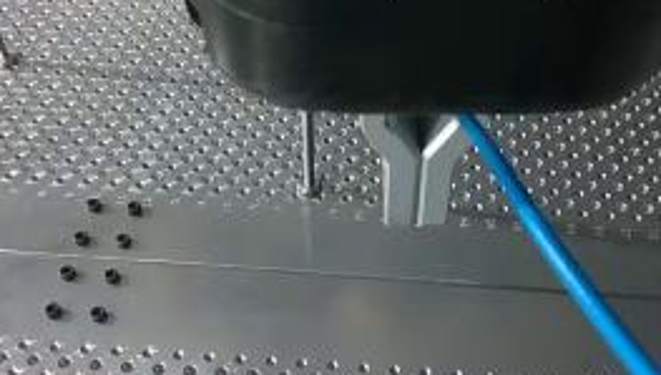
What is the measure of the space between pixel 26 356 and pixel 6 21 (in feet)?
1.177

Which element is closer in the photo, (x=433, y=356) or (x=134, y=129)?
(x=433, y=356)

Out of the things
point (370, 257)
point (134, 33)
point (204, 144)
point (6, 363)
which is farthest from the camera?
point (134, 33)

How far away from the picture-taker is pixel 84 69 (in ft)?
2.225

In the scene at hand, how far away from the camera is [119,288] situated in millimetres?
533

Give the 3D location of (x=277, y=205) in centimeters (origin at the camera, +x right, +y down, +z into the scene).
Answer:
(-4.0, 1.3, 58.1)

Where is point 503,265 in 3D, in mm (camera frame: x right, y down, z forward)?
(124, 56, 546)

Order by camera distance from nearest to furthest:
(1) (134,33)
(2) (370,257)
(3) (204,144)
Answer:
(2) (370,257)
(3) (204,144)
(1) (134,33)

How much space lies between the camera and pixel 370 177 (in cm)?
59.9

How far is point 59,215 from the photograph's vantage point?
57.4 cm

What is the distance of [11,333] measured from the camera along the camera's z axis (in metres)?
0.511

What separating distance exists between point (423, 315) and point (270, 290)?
0.107 meters

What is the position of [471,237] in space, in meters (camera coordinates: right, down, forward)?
(0.104, 0.037, 0.561)

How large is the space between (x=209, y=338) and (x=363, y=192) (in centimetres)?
16.2

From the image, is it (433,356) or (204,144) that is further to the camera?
(204,144)

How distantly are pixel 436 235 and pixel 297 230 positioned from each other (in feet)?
0.334

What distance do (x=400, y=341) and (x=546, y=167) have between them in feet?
0.654

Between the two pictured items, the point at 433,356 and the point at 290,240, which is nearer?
the point at 433,356

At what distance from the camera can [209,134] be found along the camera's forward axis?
628 millimetres

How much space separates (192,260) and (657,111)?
40.9 centimetres

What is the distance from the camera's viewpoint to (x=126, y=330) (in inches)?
20.15

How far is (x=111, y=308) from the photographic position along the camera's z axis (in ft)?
1.716

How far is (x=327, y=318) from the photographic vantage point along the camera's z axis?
0.517 m
